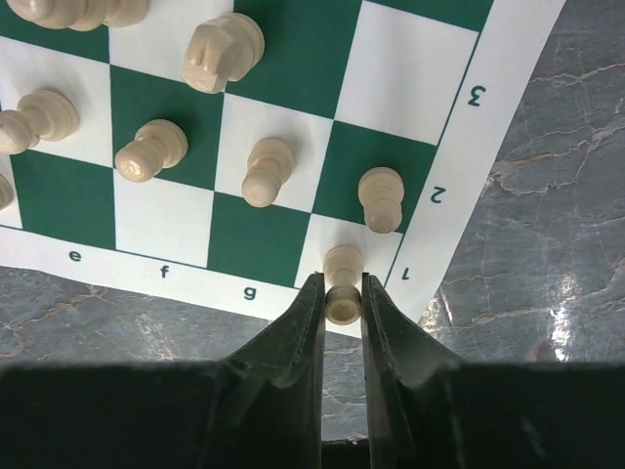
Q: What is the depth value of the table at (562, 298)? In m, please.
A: 0.172 m
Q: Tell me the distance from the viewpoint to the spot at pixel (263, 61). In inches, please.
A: 5.3 in
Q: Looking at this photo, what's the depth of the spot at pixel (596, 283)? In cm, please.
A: 16.7 cm
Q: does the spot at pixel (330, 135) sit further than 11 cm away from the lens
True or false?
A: true
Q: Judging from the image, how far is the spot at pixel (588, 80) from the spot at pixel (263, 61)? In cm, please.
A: 10.5 cm
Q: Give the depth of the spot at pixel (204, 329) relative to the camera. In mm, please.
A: 200 mm
